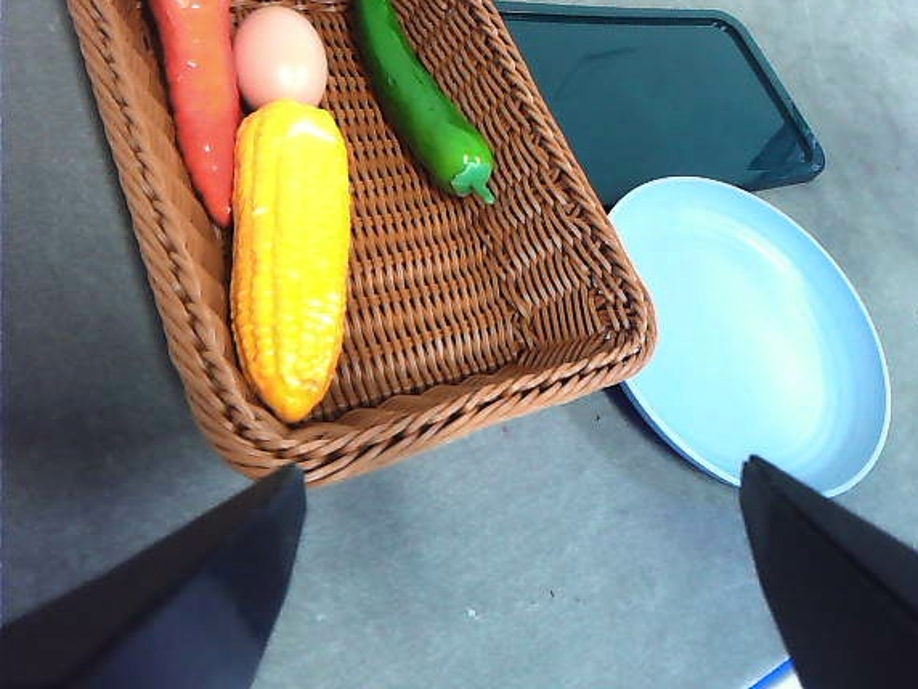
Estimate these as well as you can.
- When listing objects in order starting from the image's left edge, does the ridged orange-yellow corn at (289, 256) come before or after the gripper?
= before
- In the camera image, the red-orange carrot at (193, 47) is absent from which side of the long green pepper at (413, 85): right or left?
= right
